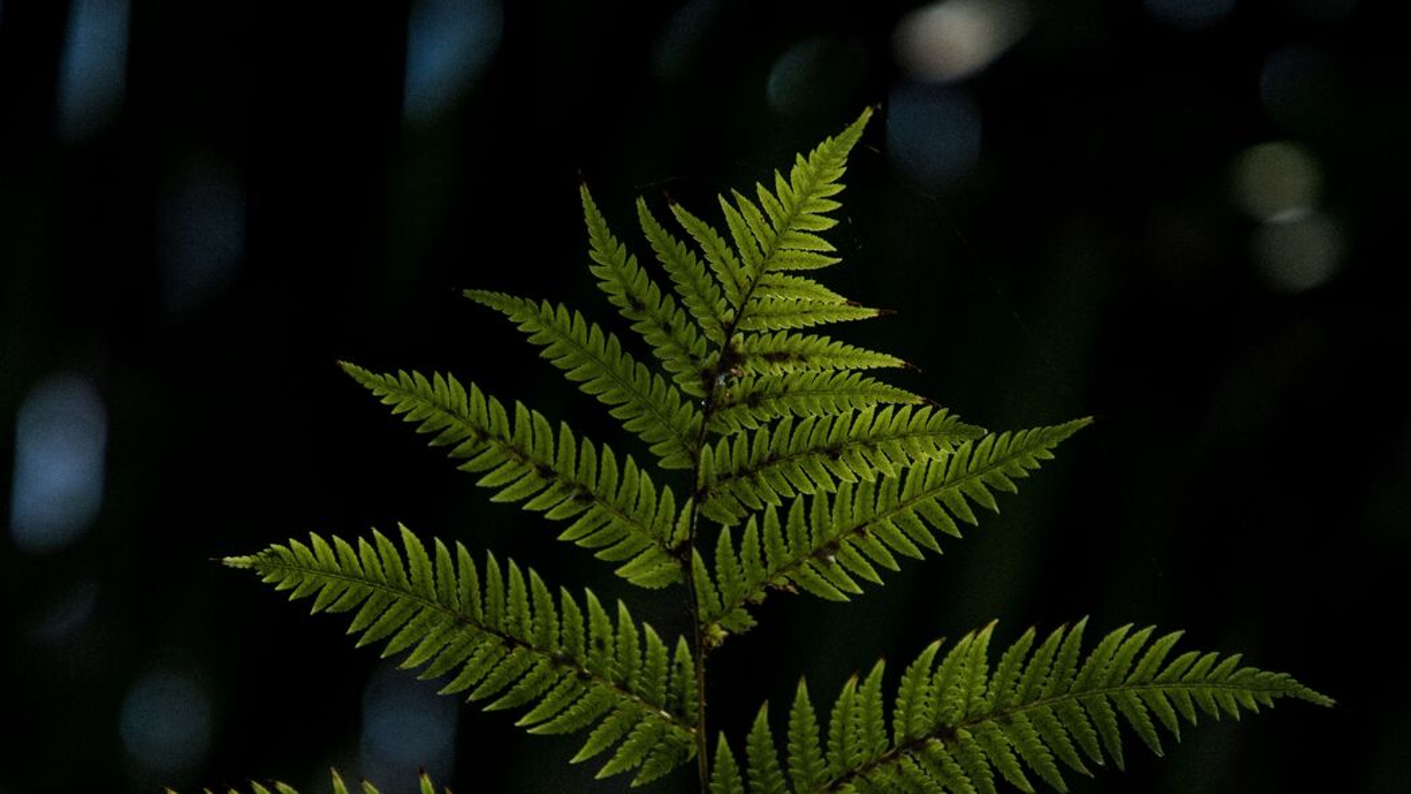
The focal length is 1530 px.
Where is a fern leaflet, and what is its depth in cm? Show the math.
Pixel: (505, 642)
Opposite edges: (233, 557), (690, 722)
Span in pixels = √((690 - 233)² + (722 - 557)²) = 486 px
Physical span ≈ 12.1 cm
Distance from the camera = focal length · physical span / span in pixels = 1530 · 12.1 / 486 = 38.1 cm
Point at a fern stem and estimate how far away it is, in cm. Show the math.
Pixel: (694, 598)
Opposite edges: (702, 793), (708, 390)
Span in pixels = √((708 - 702)² + (793 - 390)²) = 403 px
Physical span ≈ 9.9 cm
Distance from the camera = focal length · physical span / span in pixels = 1530 · 9.9 / 403 = 37.6 cm
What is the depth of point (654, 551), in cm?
39.4
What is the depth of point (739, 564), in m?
0.397
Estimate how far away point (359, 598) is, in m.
0.377
